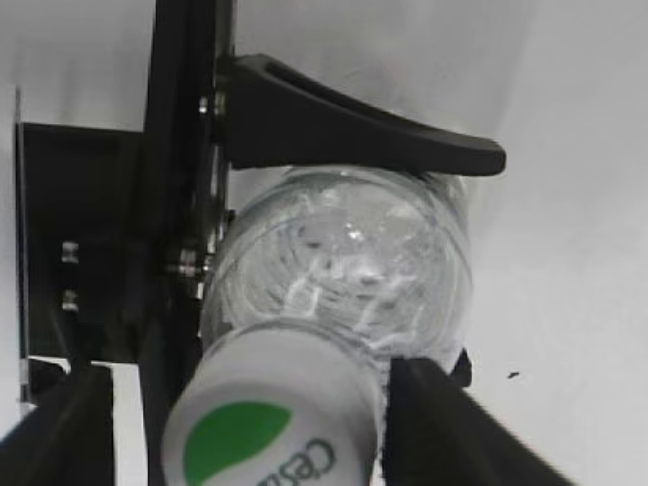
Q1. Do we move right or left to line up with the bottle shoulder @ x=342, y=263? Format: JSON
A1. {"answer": "right"}

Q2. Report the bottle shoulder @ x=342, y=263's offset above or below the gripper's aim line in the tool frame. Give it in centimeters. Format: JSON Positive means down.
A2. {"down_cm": -0.4}

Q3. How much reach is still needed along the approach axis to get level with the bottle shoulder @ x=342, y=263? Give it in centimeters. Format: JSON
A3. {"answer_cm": 4.8}

